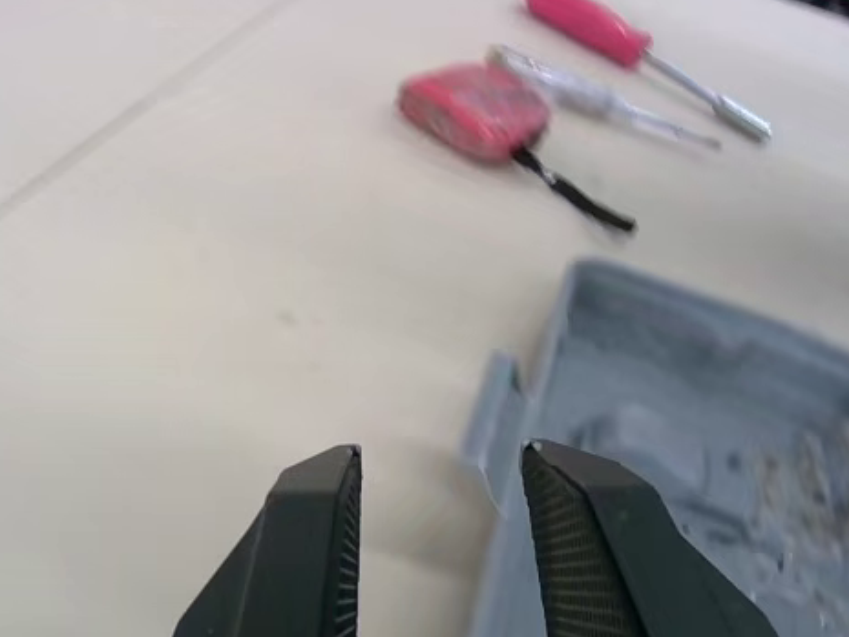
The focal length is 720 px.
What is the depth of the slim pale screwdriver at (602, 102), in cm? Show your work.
Real size ≈ 13.2 cm
Edges: (488, 57), (715, 148)
Size in the image = sqrt((715 - 488)^2 + (148 - 57)^2) = 245 px
Depth = focal length * real size / size in the image = 720 * 13.2 / 245 = 38.8 cm
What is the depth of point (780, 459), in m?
0.226
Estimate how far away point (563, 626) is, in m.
0.085
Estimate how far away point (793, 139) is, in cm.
40.4
